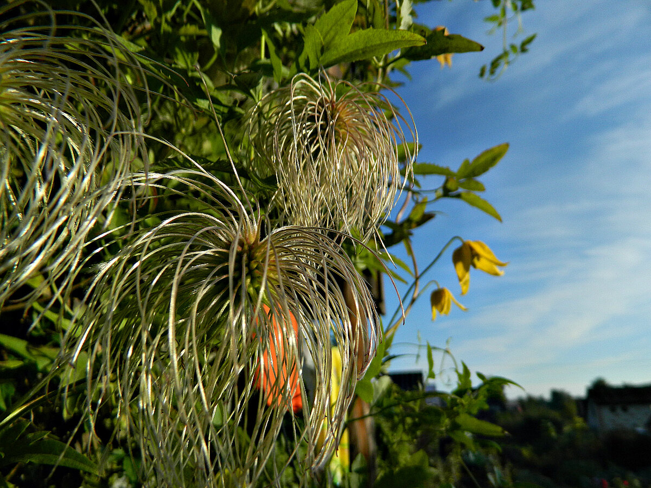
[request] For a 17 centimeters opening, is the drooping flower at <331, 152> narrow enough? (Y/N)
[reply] Y
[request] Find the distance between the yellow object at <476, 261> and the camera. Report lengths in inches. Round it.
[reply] Around 14 inches.
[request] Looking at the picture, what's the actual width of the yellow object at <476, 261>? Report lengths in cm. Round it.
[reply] I'd put it at 4 centimeters.
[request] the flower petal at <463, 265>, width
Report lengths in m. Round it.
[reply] It measures about 0.01 meters.
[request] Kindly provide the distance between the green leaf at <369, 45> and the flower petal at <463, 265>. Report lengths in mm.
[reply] Around 191 millimeters, point to point.
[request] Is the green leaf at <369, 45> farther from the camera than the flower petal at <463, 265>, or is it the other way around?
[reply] Looks like the flower petal.
